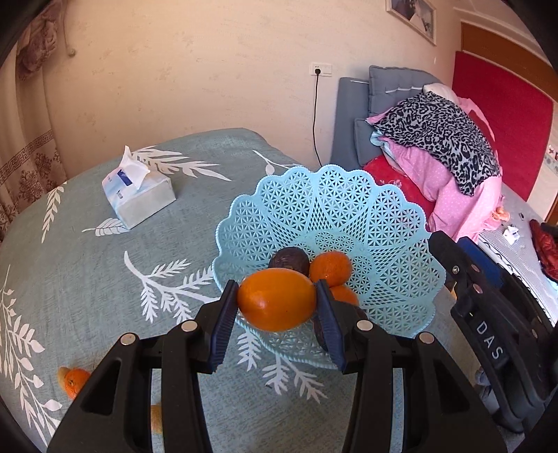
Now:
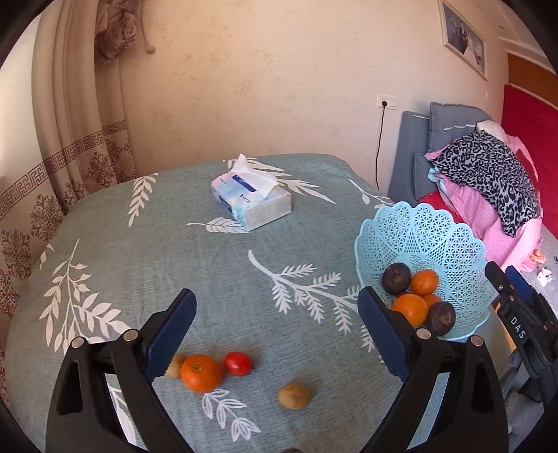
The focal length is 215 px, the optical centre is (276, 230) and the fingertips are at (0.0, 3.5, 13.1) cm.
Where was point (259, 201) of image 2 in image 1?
[132, 195]
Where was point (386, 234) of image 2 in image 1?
[278, 210]
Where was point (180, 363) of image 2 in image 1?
[64, 378]
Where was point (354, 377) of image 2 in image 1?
[229, 402]
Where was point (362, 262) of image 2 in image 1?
[233, 252]
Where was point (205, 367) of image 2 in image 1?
[76, 382]
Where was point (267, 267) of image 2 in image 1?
[139, 269]
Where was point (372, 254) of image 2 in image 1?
[256, 239]
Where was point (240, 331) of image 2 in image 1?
[112, 343]
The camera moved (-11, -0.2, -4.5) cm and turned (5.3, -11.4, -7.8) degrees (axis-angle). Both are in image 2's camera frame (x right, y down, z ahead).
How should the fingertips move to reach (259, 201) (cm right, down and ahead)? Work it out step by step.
In image 1: (132, 195)
Lens distortion: too large to triangulate
Depth by eye ≈ 32.2 cm
Right of the camera = (x − centre x) × depth ÷ focal length = (259 − 276) × 32.2 ÷ 215 = -2.5 cm
Down from the camera = (y − centre y) × depth ÷ focal length = (201 − 230) × 32.2 ÷ 215 = -4.3 cm
Offset = (right, down, depth) − fingertips = (-2.5, -4.3, 32.2) − (0.0, 3.5, 13.1) = (-2.5, -7.8, 19.1) cm
Would closing now pinch that exact spot? no
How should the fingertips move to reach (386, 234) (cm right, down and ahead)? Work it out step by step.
In image 1: (278, 210)
Lens distortion: too large to triangulate
Depth by eye ≈ 28.9 cm
Right of the camera ≈ 16.3 cm
Down from the camera ≈ 0.6 cm
Offset = (right, down, depth) − fingertips = (16.3, 0.6, 28.9) − (0.0, 3.5, 13.1) = (16.3, -2.9, 15.8) cm
Would closing now pinch that exact spot? no
